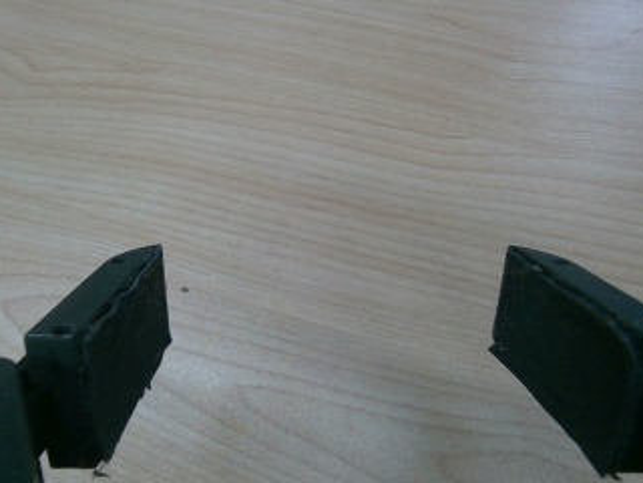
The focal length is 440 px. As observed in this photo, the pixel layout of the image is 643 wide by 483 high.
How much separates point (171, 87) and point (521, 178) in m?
0.16

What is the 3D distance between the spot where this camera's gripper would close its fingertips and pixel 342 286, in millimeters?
34

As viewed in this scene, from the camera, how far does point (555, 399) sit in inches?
3.22

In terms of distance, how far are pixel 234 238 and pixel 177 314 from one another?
0.112 ft

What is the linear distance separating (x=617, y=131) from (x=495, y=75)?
5.7 centimetres

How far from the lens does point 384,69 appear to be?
215 mm

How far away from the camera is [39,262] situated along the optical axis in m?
0.15

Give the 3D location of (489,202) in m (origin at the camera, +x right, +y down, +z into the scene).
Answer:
(0.062, -0.015, 0.168)

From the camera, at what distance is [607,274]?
150 mm

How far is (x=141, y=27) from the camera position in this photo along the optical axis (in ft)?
0.78

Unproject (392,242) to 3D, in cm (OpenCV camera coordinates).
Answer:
(2.5, 0.0, 15.7)

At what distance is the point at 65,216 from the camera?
161 mm

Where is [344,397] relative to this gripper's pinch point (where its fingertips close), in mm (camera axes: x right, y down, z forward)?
(5, 36, 13)

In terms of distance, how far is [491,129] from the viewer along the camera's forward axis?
0.19 metres

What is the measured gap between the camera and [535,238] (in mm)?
158

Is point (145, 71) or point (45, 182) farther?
point (145, 71)

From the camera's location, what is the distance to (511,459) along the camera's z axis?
117 millimetres

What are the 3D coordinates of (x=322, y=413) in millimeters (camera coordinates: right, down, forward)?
(0, 48, 123)

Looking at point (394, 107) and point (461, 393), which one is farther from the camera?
point (394, 107)

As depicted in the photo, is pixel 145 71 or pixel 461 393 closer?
pixel 461 393

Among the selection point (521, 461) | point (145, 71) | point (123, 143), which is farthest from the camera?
point (145, 71)

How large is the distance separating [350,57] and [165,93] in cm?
9.3

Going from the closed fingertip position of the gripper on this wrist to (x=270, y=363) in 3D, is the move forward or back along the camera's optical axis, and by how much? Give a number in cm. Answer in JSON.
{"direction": "forward", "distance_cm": 1.8}

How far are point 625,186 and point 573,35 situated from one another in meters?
0.10

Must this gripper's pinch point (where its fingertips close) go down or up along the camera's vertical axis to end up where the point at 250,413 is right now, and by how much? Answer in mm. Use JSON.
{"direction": "down", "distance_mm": 40}

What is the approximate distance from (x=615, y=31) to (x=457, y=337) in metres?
0.20

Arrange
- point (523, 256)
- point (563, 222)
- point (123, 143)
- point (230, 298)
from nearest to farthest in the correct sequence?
point (523, 256) < point (230, 298) < point (563, 222) < point (123, 143)
